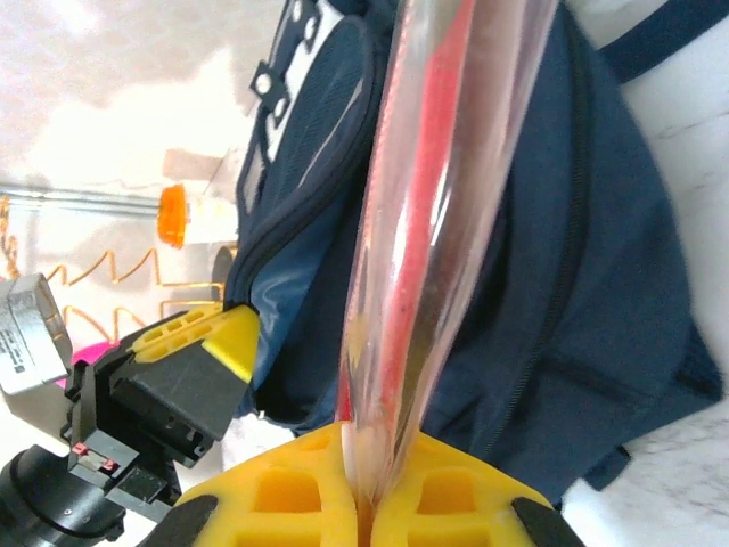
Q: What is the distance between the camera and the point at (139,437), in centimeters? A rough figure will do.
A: Relative to the camera, the point at (139,437) sits at a depth of 21 cm.
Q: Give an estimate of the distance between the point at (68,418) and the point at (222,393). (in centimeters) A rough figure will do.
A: A string stretched from the point at (68,418) to the point at (222,393) would measure 7 cm.
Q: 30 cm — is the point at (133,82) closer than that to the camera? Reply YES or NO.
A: NO
